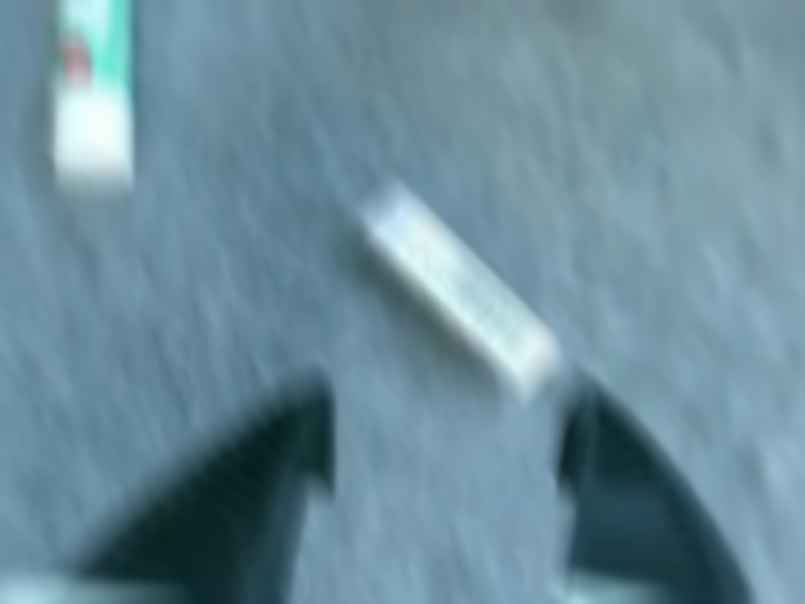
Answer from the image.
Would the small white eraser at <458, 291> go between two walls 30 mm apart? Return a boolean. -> true
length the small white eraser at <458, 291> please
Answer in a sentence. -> I'd put the small white eraser at <458, 291> at 60 mm.
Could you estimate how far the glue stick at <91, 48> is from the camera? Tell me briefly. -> Depth: 177 mm.
